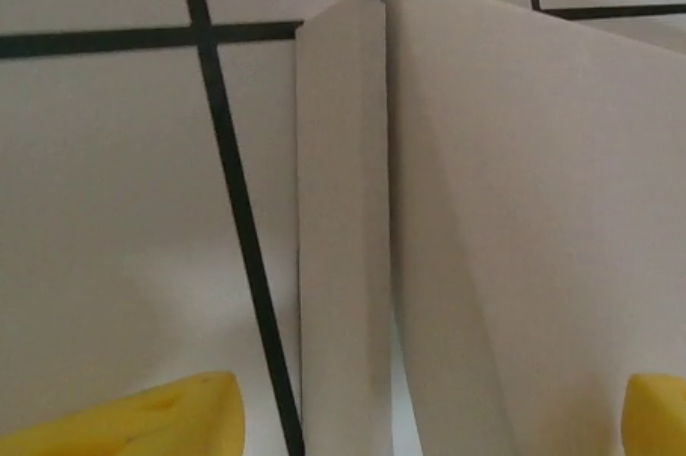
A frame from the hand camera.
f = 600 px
### what's the in-plane offset to the narrow strip near x=343, y=272 from the tool tip's line
Measure in mm. Roughly is fine.
16 millimetres left; 10 millimetres up

### how far forward must the claw go to be level with the narrow strip near x=343, y=272
A: 20 millimetres
B: 10 millimetres
A

